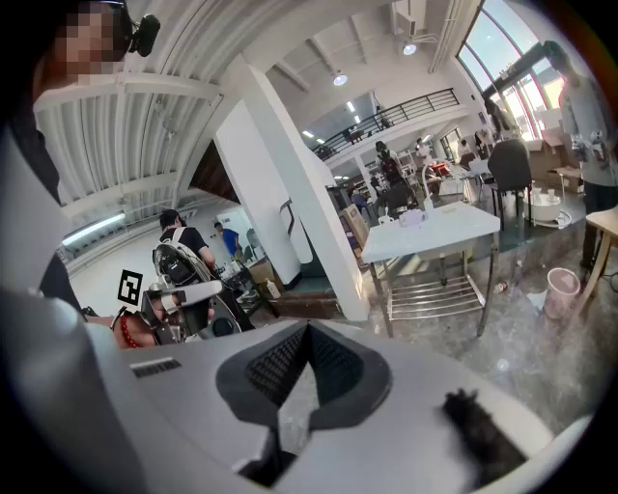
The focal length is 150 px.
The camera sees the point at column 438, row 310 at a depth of 79.8 centimeters.
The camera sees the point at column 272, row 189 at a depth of 195.0 centimeters.
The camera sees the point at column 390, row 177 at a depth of 252.8 centimeters.
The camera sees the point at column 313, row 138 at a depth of 542.8 centimeters.
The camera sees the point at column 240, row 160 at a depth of 164.2 centimeters.
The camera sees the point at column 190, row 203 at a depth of 278.8 centimeters.
